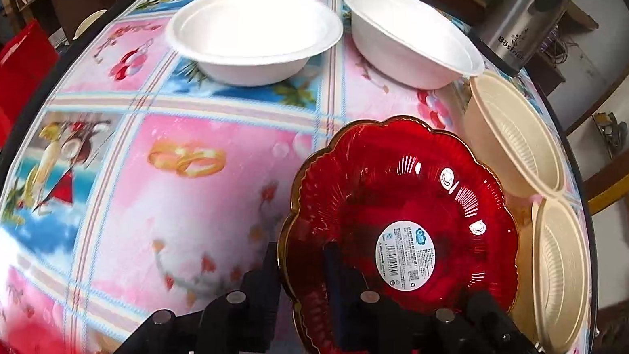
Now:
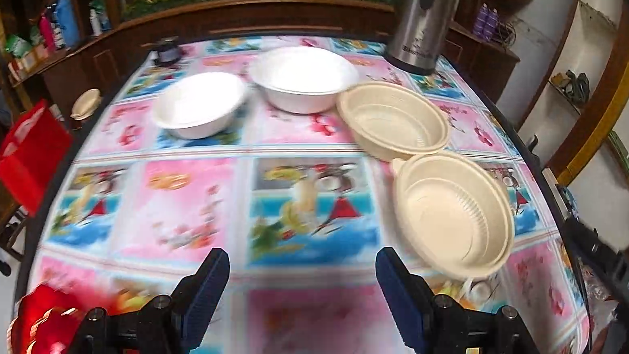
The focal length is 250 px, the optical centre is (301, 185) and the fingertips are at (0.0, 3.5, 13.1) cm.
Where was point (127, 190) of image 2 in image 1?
[110, 164]
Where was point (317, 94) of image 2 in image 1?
[441, 65]
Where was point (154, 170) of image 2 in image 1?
[159, 132]
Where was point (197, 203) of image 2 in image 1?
[236, 216]
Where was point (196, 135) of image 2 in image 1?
[240, 81]
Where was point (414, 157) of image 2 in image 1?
[546, 199]
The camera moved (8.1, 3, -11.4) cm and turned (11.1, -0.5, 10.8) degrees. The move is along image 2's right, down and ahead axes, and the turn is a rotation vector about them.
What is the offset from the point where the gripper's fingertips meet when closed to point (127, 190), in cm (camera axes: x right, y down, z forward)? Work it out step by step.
In image 1: (110, 164)
Lens distortion: significant, but it mostly cancels in the depth
Corrected for the turn = (110, 164) rotated by (-11.1, 0.5, -10.8) degrees = (114, 249)
Disparity in y = 249 - 190 = 59 px
Pixels from centre = 249 - 185 = 64 px
Depth = (focal length × move down - pixels from centre × move ahead) / disparity = (250 × 3 - 64 × (-11.4)) / 59 = (750 - (-729.6)) / 59 = 1479.6 / 59 = 25.1 cm
Right of the camera ≈ -21.4 cm
Down from the camera ≈ 0.7 cm
Offset = (right, down, depth) - fingertips = (-21.4, 0.7, 25.1) - (0.0, 3.5, 13.1) = (-21.4, -2.8, 12.0) cm
Between the fingers? no
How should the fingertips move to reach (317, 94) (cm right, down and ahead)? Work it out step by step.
In image 1: (441, 65)
Lens distortion: too large to triangulate
Depth ≈ 27.7 cm
Right of the camera ≈ 1.8 cm
Down from the camera ≈ -10.5 cm
Offset = (right, down, depth) - fingertips = (1.8, -10.5, 27.7) - (0.0, 3.5, 13.1) = (1.8, -14.0, 14.6) cm
Between the fingers? no
